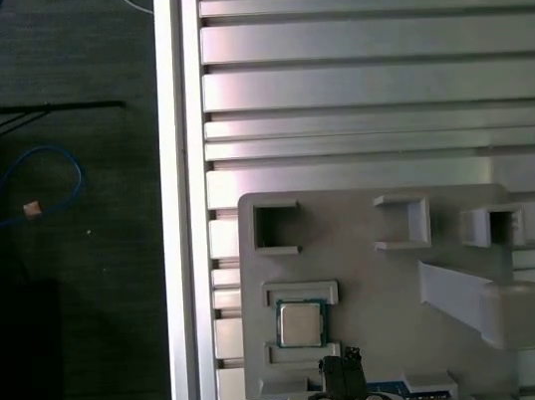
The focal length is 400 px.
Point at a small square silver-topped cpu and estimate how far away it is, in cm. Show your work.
Location: (300, 327)
Edges: (277, 324), (323, 324)
Apparent span = 323 − 277 = 46 px
Physical span ≈ 3.5 cm
Depth = focal length × physical span ÷ apparent span = 400 × 3.5 ÷ 46 = 30.4 cm
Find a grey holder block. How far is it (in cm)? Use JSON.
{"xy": [510, 312], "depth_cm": 17.5}
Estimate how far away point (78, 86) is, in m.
1.194
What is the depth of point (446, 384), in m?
0.291
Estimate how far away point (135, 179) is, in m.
1.176
